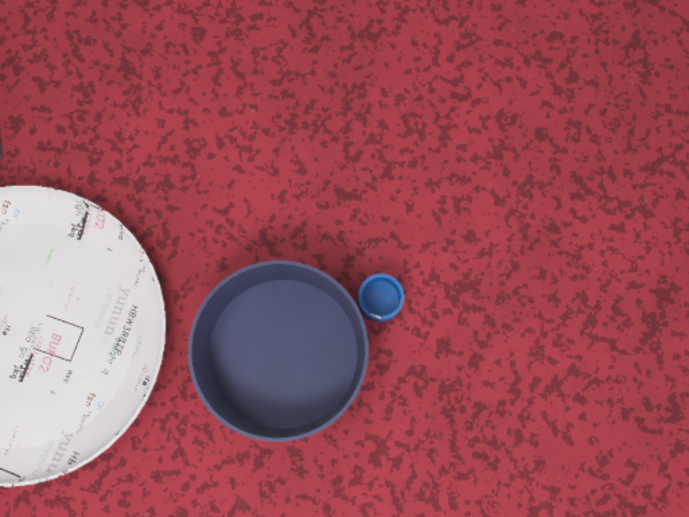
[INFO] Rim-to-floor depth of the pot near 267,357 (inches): 1.9
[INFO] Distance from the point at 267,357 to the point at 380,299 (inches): 3.4
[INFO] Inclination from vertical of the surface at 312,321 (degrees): 90
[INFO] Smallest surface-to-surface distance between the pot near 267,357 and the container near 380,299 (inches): 0.2
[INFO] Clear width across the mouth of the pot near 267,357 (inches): 4.2
